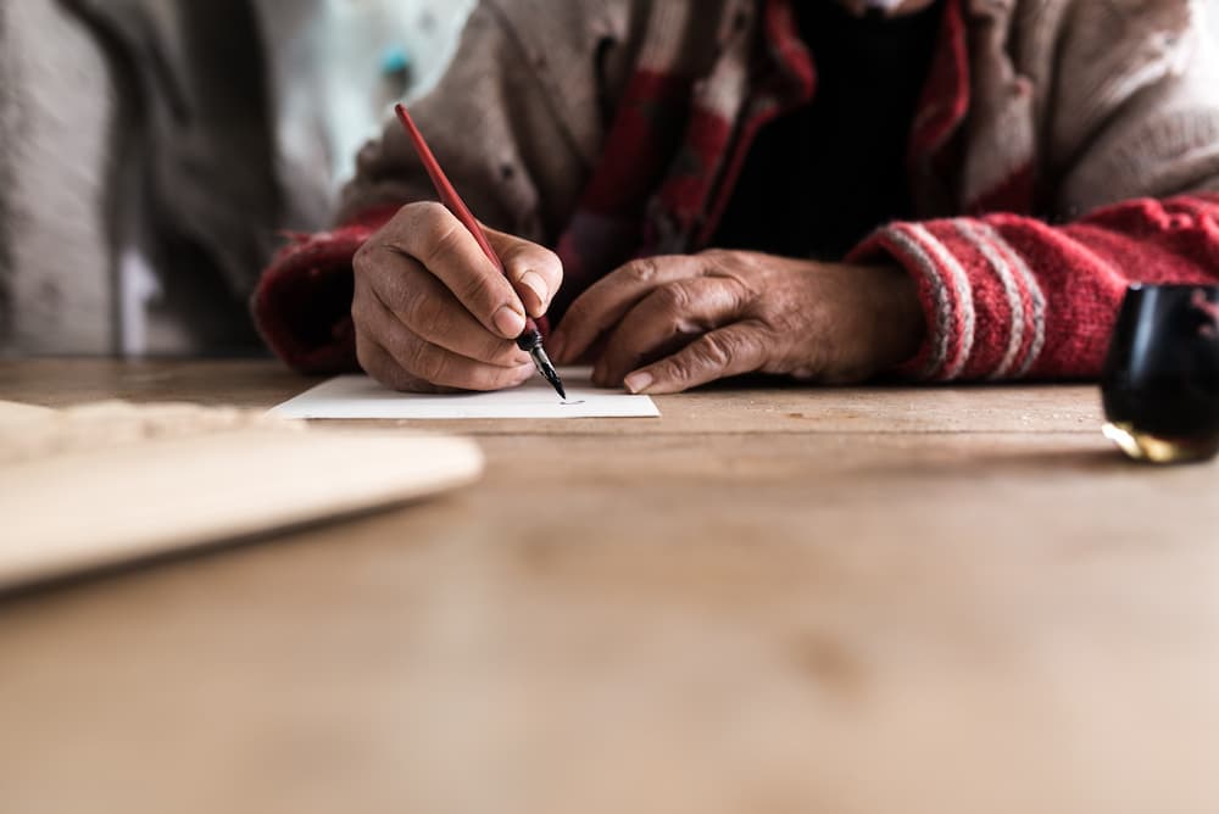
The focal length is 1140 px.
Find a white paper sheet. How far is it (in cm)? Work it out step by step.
Position in the image: (468, 405)
Edge pixels: (274, 408), (651, 401)
Size in the image = sqrt((651 - 274)**2 + (408 - 401)**2) = 377 px
Actual size ~ 15.9 cm
Distance from the camera = focal length * actual size / size in the image = 1140 * 15.9 / 377 = 48.1 cm
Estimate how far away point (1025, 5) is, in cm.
74.3
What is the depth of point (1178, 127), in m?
0.68
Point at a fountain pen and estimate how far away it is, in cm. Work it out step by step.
Position in the image: (474, 229)
Edge pixels: (399, 105), (565, 397)
Size in the image = sqrt((565 - 399)**2 + (397 - 105)**2) = 336 px
Actual size ~ 14.8 cm
Distance from the camera = focal length * actual size / size in the image = 1140 * 14.8 / 336 = 50.2 cm
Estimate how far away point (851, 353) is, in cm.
55.1
